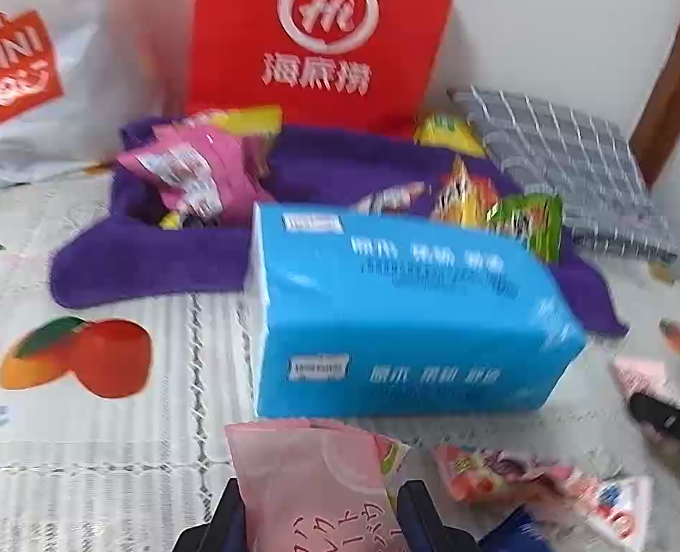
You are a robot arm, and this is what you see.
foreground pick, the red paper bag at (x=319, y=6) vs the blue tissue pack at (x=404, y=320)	The blue tissue pack
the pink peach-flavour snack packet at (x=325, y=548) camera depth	9.0 cm
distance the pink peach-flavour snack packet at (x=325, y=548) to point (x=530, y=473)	10.4 cm
